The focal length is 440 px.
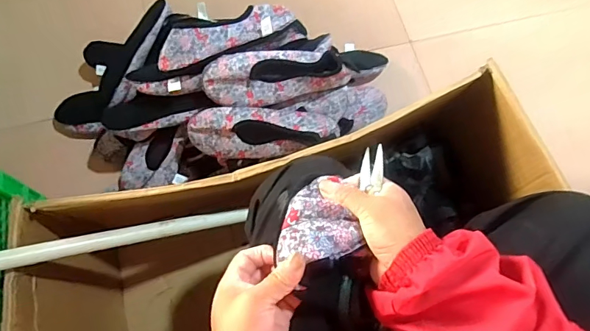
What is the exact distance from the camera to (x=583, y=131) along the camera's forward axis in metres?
0.992

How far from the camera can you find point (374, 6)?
42.15 inches

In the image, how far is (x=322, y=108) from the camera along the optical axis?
2.557 ft

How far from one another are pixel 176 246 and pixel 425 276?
58.6cm

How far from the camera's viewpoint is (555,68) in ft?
3.298

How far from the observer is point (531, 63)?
100.9 cm

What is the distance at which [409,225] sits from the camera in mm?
369

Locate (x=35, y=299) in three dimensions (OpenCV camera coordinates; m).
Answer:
(-0.349, 0.181, 0.593)

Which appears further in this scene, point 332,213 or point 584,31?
point 584,31

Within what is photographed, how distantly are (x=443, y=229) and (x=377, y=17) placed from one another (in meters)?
0.555

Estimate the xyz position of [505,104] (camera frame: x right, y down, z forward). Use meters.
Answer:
(0.318, -0.091, 0.663)

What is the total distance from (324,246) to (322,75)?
0.448 metres

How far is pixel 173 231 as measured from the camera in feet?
2.160

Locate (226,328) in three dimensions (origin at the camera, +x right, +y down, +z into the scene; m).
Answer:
(-0.053, 0.126, 0.340)

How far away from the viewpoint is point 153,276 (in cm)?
81.2

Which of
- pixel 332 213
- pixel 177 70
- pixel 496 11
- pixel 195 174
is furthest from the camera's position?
pixel 496 11

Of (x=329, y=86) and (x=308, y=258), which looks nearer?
(x=308, y=258)

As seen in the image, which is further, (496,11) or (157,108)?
(496,11)

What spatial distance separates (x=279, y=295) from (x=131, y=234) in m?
0.353

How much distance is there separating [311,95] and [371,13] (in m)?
0.392

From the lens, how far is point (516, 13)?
3.681 ft

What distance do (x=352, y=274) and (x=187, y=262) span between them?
19.72 inches

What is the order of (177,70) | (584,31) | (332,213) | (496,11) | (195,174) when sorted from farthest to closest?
1. (496,11)
2. (584,31)
3. (195,174)
4. (177,70)
5. (332,213)
